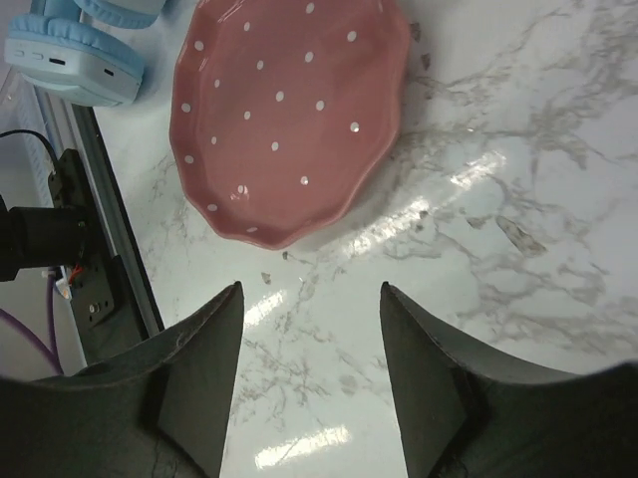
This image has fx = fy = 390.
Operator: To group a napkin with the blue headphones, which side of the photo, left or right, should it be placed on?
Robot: Left.
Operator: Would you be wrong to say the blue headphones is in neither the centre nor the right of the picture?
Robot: No.
